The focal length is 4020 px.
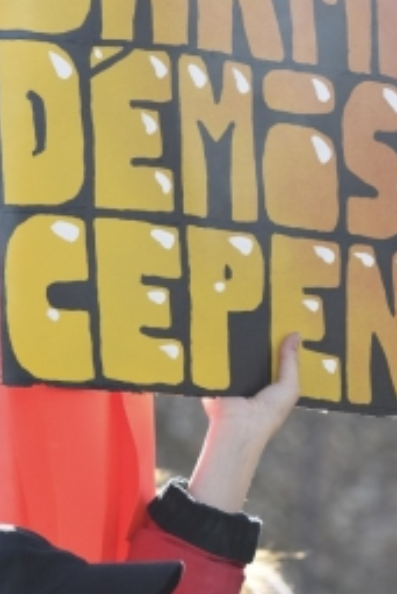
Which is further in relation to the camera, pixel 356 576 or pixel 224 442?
pixel 356 576

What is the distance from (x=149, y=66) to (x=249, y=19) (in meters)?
0.22

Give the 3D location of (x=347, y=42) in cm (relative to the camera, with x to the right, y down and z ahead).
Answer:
(21, -36, 569)

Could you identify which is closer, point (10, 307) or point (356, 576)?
point (10, 307)

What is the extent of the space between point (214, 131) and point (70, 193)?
29 centimetres

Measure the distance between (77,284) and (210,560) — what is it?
0.49m

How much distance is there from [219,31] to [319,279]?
0.37m

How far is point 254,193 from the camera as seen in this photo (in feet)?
18.0

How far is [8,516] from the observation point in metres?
5.53

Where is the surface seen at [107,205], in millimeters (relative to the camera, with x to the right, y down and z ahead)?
(-119, -121, 5307)

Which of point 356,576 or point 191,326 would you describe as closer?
point 191,326

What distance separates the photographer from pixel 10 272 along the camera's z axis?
5162mm

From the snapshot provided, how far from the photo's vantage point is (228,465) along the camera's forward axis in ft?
16.6

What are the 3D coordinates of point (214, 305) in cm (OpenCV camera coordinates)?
(2, 1, 533)

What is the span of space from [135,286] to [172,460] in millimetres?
24262

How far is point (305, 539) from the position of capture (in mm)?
32581

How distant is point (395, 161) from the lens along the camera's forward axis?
5715mm

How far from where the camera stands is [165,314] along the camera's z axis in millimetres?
5309

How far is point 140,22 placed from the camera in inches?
214

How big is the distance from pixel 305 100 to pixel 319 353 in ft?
1.26

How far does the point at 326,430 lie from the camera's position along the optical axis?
3345 cm
